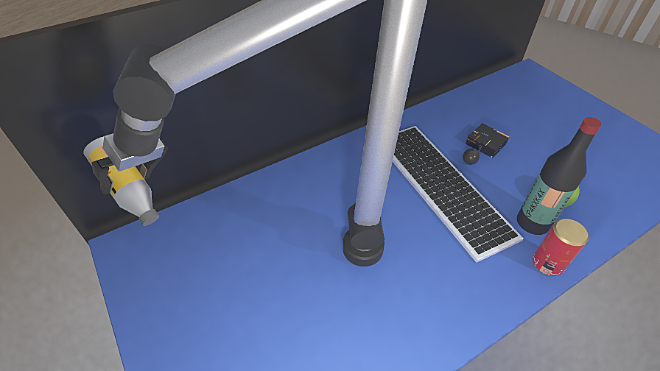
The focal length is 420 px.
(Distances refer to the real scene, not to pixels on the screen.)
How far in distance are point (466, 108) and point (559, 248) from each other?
1.894 feet

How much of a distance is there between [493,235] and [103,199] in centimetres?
87.5

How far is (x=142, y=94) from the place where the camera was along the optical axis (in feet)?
1.705

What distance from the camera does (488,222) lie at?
97.1 centimetres

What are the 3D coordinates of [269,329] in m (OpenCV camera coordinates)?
(-0.116, 0.279, 0.818)

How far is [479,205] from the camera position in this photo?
3.294 feet

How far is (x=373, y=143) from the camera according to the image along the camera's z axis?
67.6cm

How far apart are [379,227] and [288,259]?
0.222 m

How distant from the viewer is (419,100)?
1.336 m

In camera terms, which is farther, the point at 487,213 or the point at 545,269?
the point at 487,213

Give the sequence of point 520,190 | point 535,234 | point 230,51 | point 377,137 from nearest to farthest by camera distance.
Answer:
1. point 230,51
2. point 377,137
3. point 535,234
4. point 520,190

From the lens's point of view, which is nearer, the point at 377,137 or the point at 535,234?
the point at 377,137

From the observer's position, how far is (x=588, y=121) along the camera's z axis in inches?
30.32

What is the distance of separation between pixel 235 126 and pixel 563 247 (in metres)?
0.754

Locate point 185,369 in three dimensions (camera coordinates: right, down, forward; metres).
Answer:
(-0.262, 0.336, 0.767)

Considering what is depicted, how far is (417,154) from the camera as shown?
3.696 ft

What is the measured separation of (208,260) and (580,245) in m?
0.754

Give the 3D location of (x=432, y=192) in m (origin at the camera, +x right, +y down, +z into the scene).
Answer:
(0.252, 0.017, 1.032)

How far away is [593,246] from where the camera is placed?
3.109ft

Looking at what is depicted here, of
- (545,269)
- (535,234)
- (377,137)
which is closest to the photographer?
(377,137)

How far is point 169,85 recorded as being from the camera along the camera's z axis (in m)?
0.528

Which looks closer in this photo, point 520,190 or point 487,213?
point 487,213

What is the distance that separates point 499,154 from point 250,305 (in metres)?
0.761
